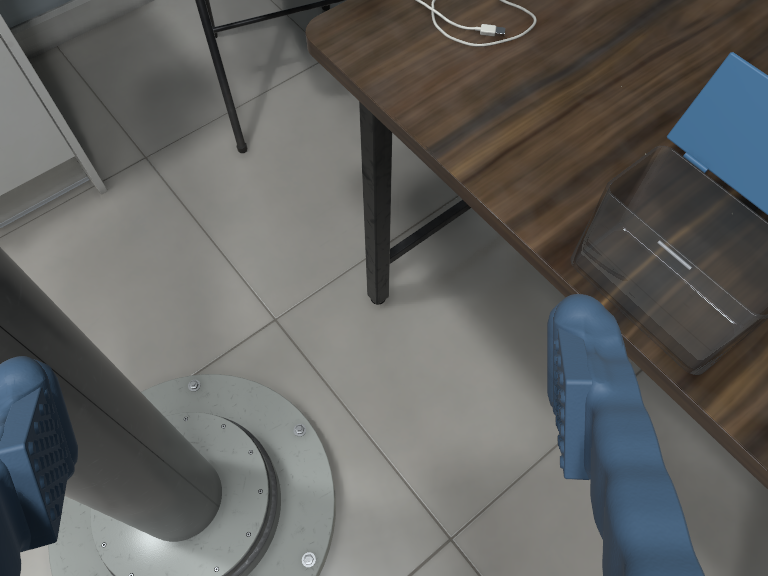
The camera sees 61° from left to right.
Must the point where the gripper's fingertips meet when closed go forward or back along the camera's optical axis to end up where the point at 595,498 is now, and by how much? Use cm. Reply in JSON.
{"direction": "back", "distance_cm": 5.0}

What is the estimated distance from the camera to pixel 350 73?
0.818 m

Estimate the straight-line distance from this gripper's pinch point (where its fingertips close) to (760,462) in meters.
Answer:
0.564

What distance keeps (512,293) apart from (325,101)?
29.83 inches

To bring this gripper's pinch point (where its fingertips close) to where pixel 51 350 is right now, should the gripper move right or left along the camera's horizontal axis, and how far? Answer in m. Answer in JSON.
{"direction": "left", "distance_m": 0.268}

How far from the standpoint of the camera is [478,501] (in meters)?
1.296

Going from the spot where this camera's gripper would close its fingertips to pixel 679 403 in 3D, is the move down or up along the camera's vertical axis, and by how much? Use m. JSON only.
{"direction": "down", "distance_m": 0.089}

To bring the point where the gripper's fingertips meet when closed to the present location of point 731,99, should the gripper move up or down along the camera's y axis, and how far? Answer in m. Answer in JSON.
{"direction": "up", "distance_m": 0.183}

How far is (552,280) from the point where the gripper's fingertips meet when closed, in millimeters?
561

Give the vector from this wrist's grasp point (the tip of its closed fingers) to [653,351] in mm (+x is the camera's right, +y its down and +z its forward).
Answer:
(284, 39, 465)

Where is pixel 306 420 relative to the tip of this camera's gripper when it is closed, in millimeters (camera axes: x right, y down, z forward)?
(-138, 246, 1152)

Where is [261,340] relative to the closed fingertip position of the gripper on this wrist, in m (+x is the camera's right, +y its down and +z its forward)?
(-0.255, 0.094, 1.287)

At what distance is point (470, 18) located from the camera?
0.867 meters

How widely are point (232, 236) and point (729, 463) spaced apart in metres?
1.209

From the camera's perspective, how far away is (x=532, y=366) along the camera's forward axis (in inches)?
56.46

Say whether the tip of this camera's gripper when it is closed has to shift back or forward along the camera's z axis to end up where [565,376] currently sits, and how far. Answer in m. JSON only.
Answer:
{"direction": "back", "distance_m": 0.036}

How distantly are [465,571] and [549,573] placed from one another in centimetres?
15.9

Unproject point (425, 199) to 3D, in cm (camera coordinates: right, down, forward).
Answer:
(10.5, -22.4, 164.7)

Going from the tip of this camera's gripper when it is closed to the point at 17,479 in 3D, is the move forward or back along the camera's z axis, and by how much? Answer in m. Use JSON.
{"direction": "back", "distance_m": 0.041}

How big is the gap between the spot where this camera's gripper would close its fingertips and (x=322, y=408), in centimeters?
124.0
